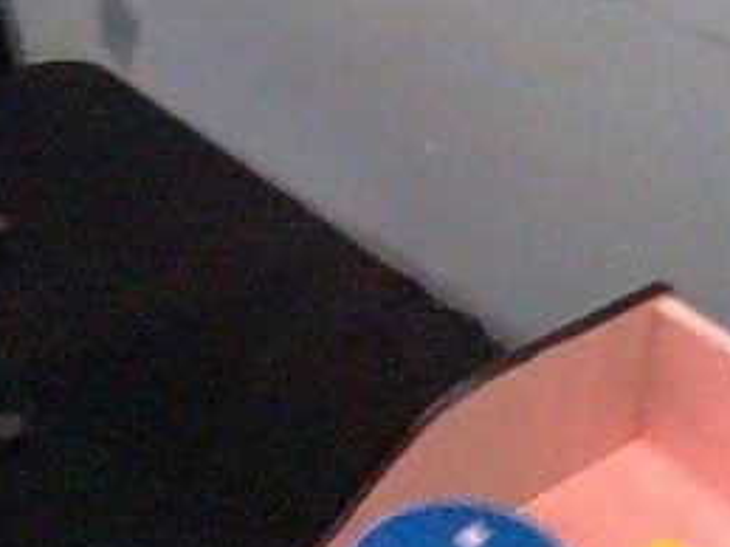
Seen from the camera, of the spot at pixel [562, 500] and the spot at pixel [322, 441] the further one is the spot at pixel [322, 441].
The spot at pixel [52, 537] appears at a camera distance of 43.7 cm.
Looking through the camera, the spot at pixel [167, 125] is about 73.3 cm away.
